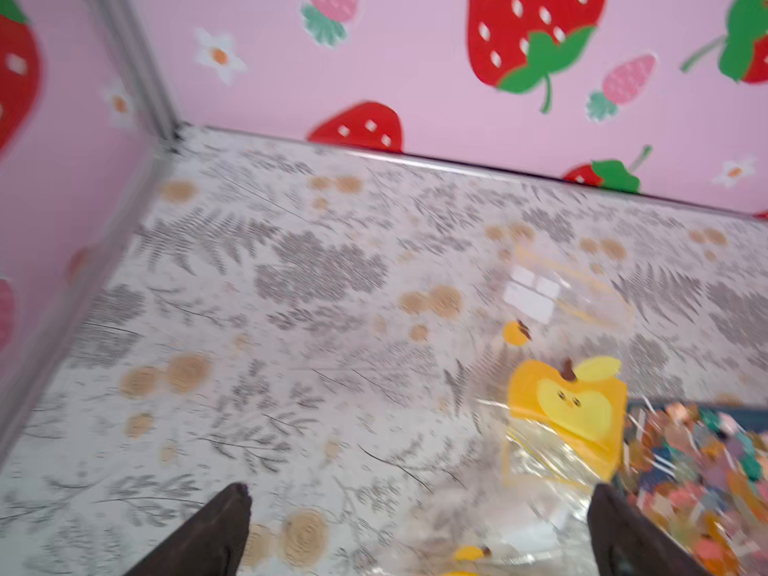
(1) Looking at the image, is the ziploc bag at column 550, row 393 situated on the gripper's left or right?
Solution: right
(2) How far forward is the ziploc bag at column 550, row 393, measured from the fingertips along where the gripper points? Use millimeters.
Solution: approx. 207 mm
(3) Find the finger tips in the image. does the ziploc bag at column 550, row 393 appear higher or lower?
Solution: higher
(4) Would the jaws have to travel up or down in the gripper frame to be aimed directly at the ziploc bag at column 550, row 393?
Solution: down
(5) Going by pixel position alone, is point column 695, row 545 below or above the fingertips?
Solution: below
